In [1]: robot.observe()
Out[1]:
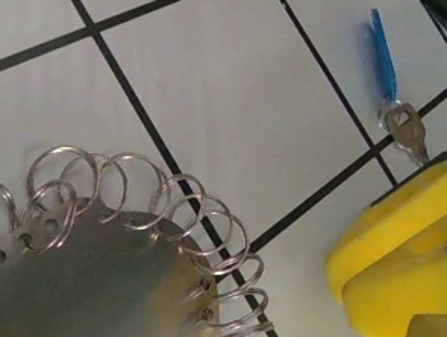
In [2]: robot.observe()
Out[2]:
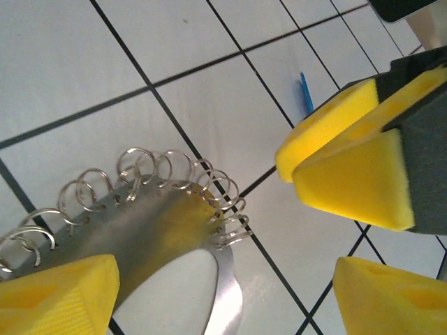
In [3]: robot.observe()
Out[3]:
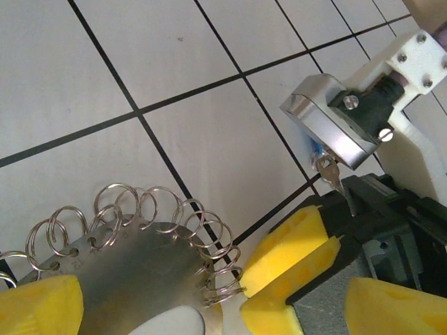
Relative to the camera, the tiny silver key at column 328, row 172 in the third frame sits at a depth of 27.3 centimetres.
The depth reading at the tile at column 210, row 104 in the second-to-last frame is 21.4 centimetres.
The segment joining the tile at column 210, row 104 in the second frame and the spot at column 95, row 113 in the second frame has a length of 8.3 centimetres.
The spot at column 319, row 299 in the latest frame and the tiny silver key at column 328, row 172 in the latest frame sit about 15.3 centimetres from each other.
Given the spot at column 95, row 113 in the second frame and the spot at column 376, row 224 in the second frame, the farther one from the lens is the spot at column 95, row 113 in the second frame.
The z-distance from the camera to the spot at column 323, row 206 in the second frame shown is 10.3 centimetres.
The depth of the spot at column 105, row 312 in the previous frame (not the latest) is 8.6 centimetres.
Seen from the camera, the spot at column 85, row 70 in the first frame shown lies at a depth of 21.0 centimetres.
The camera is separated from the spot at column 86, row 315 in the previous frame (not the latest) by 7.5 centimetres.
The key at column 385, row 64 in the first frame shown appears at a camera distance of 29.8 centimetres.
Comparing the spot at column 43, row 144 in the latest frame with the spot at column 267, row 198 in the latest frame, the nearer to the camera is the spot at column 43, row 144 in the latest frame.
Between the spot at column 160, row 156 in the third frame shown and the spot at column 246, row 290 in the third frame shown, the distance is 9.5 centimetres.
